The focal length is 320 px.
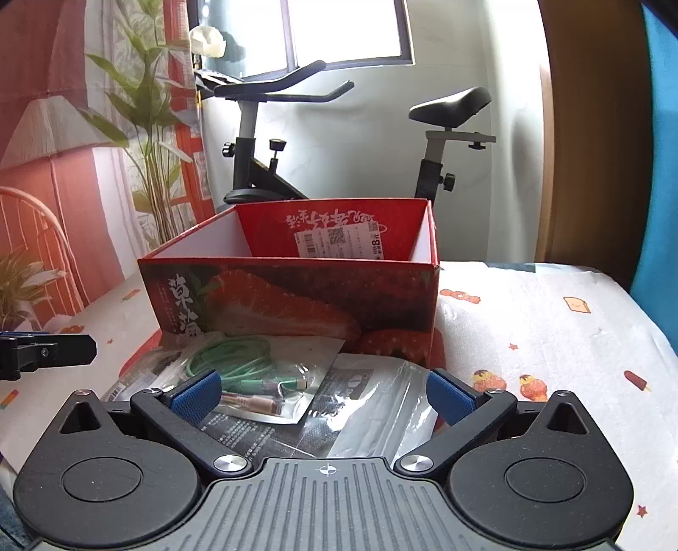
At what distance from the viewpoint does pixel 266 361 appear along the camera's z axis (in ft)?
0.819

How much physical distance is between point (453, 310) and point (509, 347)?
98 millimetres

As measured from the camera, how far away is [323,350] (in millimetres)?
255

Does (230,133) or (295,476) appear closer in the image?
(295,476)

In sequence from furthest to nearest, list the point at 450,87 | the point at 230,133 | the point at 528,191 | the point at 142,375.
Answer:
the point at 230,133 → the point at 450,87 → the point at 528,191 → the point at 142,375

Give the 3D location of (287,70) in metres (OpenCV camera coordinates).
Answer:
(-0.167, -0.978, 1.112)

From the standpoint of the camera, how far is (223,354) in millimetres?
266

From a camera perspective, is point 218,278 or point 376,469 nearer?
point 376,469

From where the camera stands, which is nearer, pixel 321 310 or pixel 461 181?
pixel 321 310

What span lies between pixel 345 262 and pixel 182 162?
737mm

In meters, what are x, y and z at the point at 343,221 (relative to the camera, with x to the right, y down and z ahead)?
(0.026, -0.107, 0.450)

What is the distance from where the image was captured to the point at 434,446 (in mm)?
67

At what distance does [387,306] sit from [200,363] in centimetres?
16.6

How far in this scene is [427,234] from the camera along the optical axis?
31.5cm

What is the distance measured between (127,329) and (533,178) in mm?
874

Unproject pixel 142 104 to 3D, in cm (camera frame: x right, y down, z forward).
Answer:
(-44.4, -46.2, 56.6)

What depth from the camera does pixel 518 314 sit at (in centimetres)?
36.4

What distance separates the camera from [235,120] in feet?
3.713

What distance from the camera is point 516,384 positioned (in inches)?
10.38

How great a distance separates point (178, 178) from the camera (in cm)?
74.2

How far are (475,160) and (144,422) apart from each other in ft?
4.015

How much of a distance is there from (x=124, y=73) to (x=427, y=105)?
0.782 m

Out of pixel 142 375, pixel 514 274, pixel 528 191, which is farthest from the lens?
pixel 528 191
